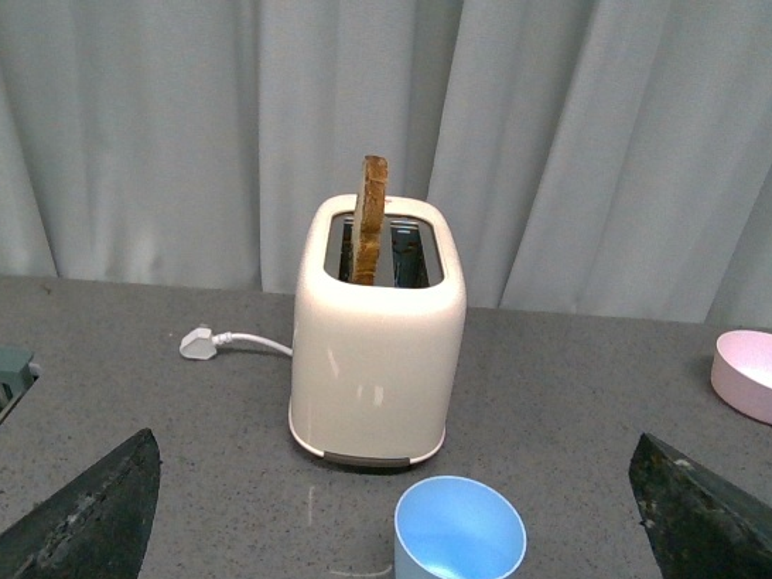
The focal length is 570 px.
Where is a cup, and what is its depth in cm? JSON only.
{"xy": [460, 531], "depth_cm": 38.3}
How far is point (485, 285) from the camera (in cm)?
72.2
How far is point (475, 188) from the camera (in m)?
0.640
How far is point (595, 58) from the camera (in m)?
0.555
